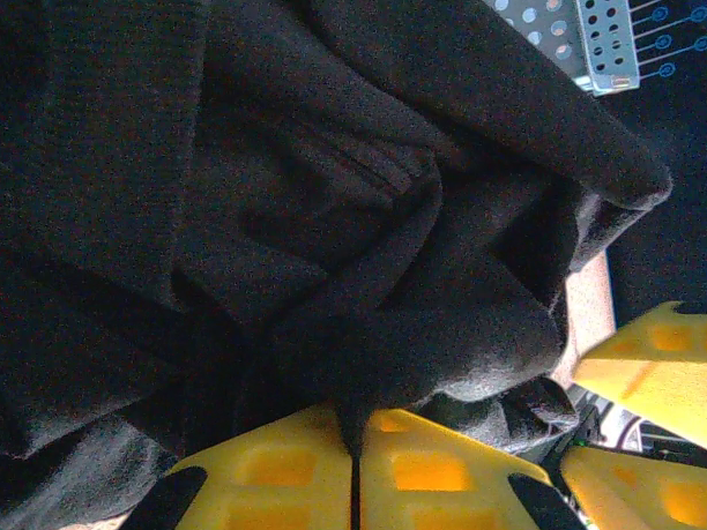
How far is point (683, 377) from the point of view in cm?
13.9

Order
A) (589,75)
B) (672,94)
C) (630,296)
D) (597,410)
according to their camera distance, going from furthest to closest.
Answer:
1. (630,296)
2. (672,94)
3. (597,410)
4. (589,75)

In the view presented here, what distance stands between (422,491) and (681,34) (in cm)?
73.4

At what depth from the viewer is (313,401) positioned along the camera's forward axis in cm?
8.6

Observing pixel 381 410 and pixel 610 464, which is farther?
pixel 610 464

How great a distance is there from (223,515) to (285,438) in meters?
0.02

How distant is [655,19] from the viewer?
58.6 centimetres

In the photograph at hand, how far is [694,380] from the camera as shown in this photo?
0.14 meters

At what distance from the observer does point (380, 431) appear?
7.6 centimetres

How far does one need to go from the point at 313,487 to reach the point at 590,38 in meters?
0.51

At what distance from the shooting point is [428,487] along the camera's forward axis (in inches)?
2.86

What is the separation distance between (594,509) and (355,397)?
0.316 ft

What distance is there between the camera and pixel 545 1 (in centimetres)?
28.0

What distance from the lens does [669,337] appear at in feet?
0.48

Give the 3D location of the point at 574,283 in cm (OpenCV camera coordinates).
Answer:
(24.2, 2.0, 49.1)

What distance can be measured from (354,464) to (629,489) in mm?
93

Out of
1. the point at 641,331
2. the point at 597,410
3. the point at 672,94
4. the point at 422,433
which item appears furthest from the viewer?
the point at 672,94

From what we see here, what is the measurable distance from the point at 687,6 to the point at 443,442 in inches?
28.85

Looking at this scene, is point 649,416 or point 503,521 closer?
point 503,521

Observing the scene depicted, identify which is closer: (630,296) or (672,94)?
(672,94)

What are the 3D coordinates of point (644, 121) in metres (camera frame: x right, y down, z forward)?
(0.396, -0.195, 0.607)

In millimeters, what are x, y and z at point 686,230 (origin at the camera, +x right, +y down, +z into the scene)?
(442, -46, 593)

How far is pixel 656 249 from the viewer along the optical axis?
61.7cm
